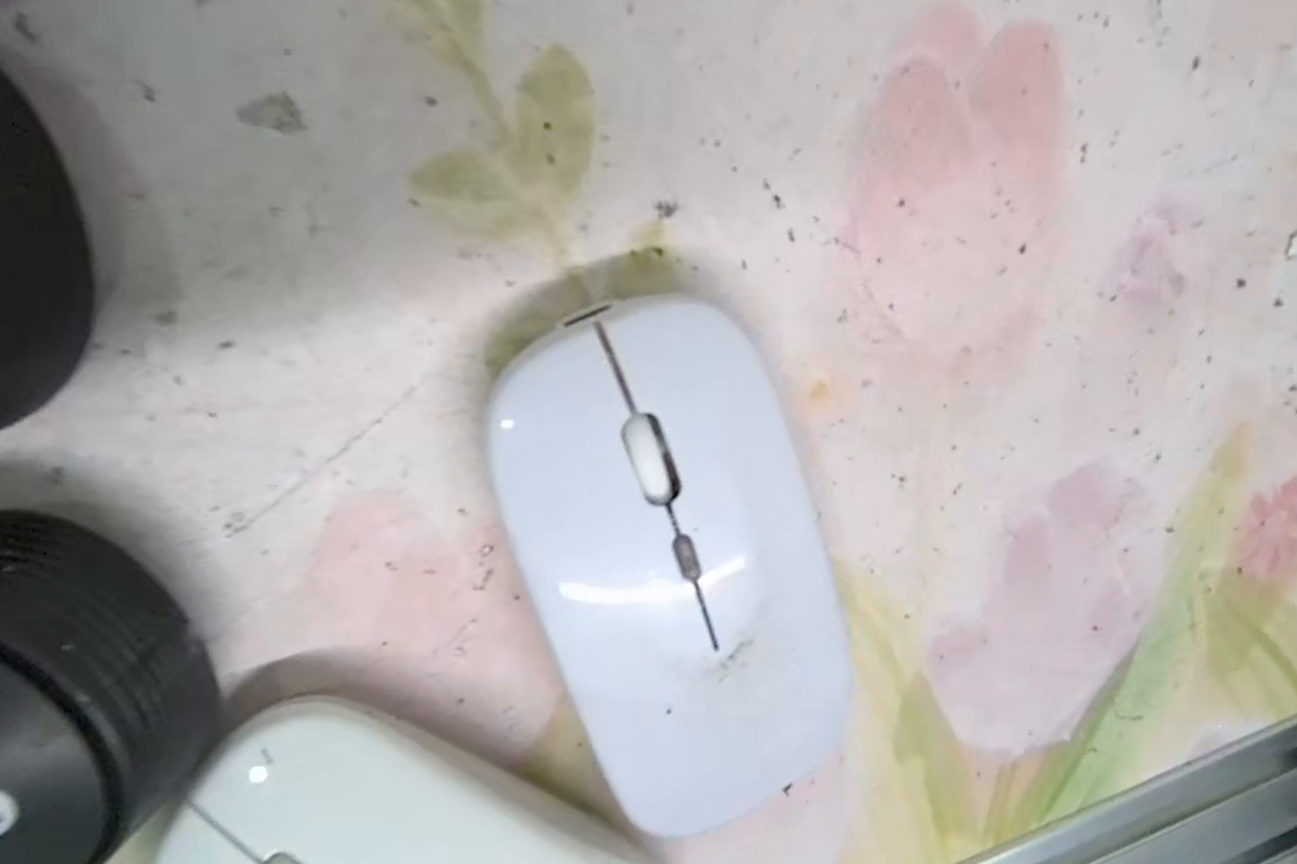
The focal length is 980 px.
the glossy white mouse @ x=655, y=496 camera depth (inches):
7.0
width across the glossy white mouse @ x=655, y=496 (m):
0.056
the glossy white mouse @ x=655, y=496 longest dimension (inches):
4.2
